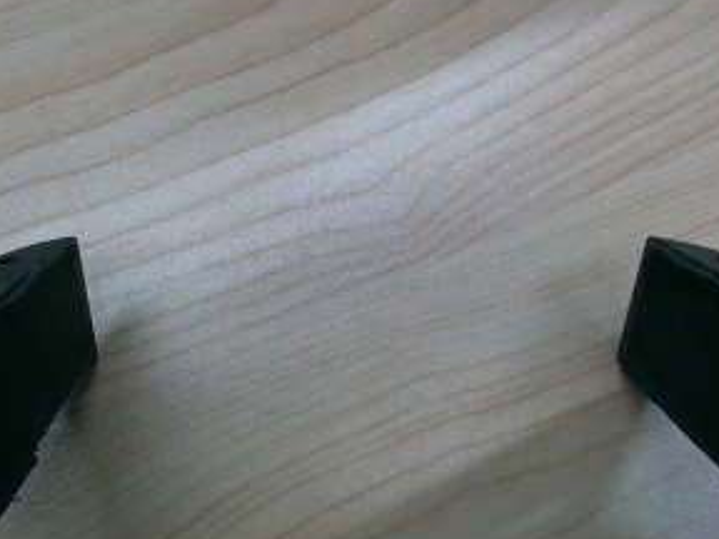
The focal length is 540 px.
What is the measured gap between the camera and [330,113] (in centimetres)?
11.8

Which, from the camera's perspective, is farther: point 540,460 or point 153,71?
point 153,71

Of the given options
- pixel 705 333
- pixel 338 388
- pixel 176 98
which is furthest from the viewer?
pixel 176 98

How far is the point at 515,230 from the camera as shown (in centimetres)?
11.1

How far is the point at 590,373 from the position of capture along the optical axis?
101 millimetres

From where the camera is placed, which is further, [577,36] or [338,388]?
[577,36]

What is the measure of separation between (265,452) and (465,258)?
0.171ft

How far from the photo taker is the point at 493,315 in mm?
104

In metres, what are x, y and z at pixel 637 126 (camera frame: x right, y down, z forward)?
(0.061, -0.032, 0.124)

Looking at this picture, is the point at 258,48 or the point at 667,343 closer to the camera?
the point at 667,343

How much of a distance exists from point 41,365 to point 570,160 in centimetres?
10.7

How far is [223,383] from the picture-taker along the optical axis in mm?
94

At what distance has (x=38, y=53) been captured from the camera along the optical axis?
11.8cm

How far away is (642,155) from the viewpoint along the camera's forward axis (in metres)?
0.121

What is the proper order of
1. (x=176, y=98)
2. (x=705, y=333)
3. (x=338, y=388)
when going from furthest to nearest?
(x=176, y=98)
(x=338, y=388)
(x=705, y=333)

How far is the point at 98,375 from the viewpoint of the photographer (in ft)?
0.304

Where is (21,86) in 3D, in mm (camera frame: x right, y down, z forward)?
(-75, -41, 114)

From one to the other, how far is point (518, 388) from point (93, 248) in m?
0.084

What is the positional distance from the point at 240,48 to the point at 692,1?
0.112m

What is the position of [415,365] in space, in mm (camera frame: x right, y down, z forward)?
(10, 17, 99)

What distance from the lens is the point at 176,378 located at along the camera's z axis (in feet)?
0.308

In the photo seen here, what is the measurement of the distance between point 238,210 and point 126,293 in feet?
0.088

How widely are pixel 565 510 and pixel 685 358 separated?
32 millimetres
